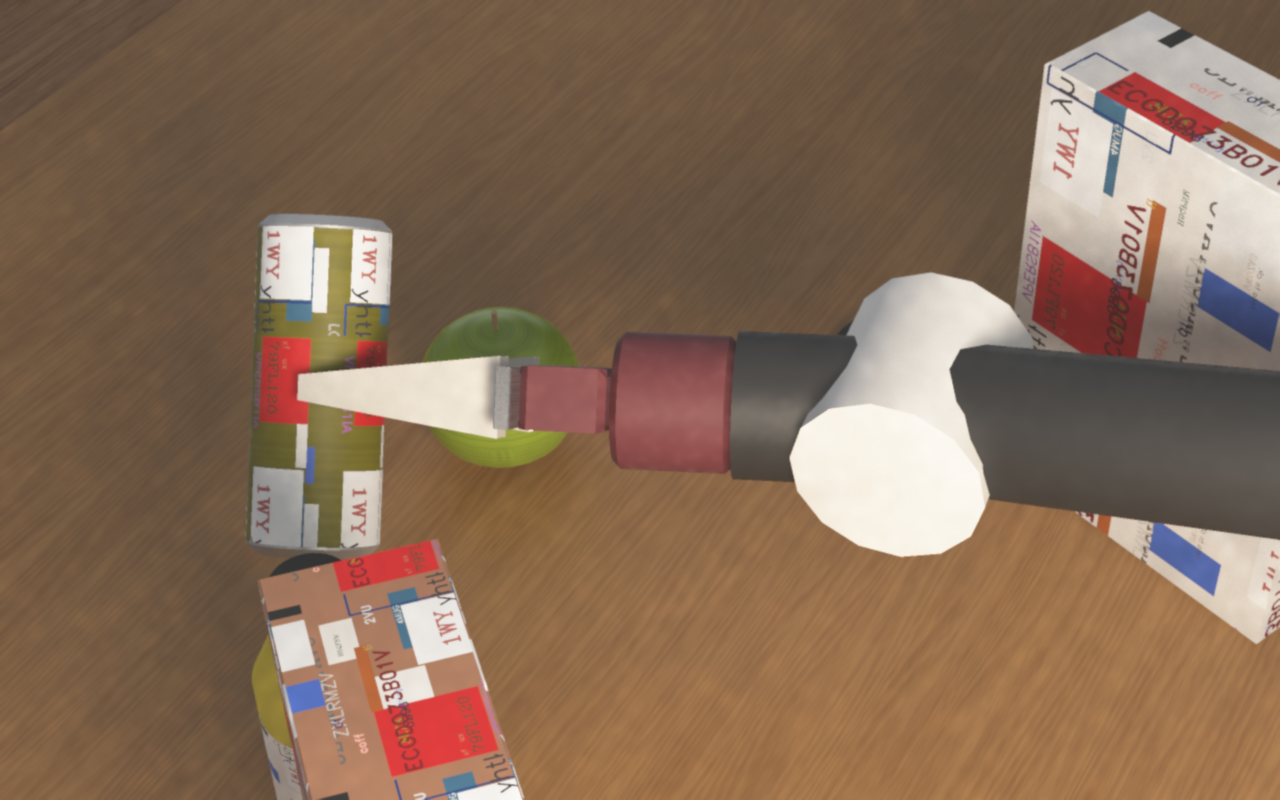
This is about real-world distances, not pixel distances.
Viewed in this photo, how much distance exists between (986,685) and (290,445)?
30.9 centimetres

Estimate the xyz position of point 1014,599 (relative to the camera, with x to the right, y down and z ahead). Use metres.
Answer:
(0.165, 0.088, 0.934)

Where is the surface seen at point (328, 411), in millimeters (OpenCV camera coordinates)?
(-121, 4, 824)

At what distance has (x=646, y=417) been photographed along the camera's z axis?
2.652ft

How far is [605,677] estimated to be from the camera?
90.6 centimetres

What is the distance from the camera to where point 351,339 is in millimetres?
827

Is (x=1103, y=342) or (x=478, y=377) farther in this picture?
(x=1103, y=342)

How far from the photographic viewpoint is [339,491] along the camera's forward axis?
0.83 m

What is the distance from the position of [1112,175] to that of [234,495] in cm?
42.6

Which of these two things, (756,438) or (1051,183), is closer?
(756,438)

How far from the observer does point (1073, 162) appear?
0.87 metres

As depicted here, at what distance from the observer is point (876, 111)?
1217mm

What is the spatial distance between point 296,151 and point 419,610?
59.9 cm

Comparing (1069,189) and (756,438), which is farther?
(1069,189)

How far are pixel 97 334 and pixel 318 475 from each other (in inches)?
12.12

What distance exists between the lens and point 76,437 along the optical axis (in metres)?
1.03

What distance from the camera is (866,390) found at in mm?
782
